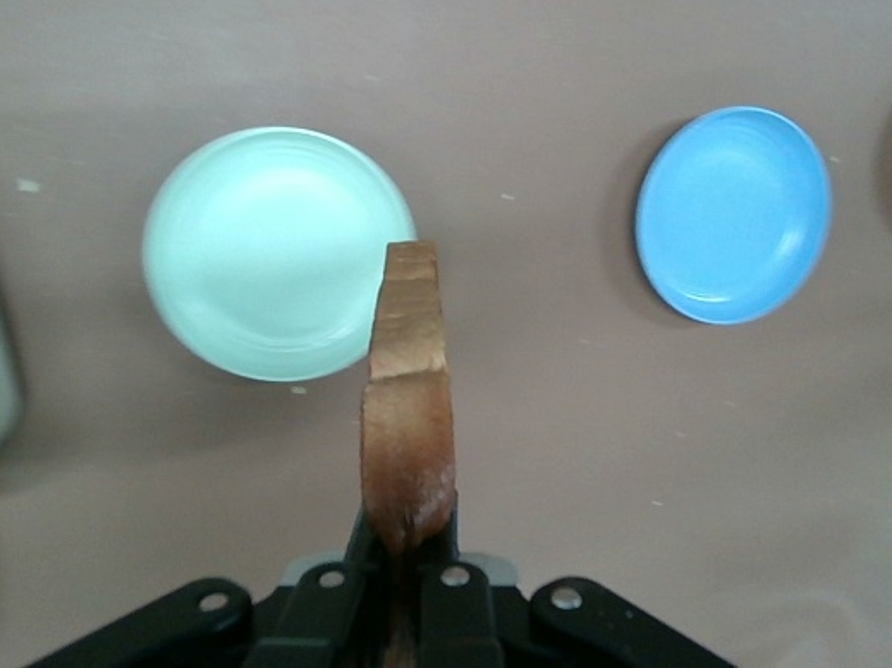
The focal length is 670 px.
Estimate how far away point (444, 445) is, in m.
0.141
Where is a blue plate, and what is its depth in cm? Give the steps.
Position in the image: (733, 210)
Edge pixels: (733, 107), (733, 323)
Apparent span = 323 - 107 = 216 px
Actual span ≈ 20.1 cm
Depth = focal length * actual span / apparent span = 670 * 20.1 / 216 = 62.3 cm
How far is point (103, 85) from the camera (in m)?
0.482
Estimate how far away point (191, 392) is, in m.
0.541
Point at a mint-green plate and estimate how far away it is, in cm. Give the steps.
Position in the image: (270, 230)
Edge pixels: (221, 368), (319, 134)
Apparent span = sqrt((319 - 221)^2 + (368 - 134)^2) = 254 px
Actual span ≈ 19.9 cm
Depth = focal length * actual span / apparent span = 670 * 19.9 / 254 = 52.5 cm
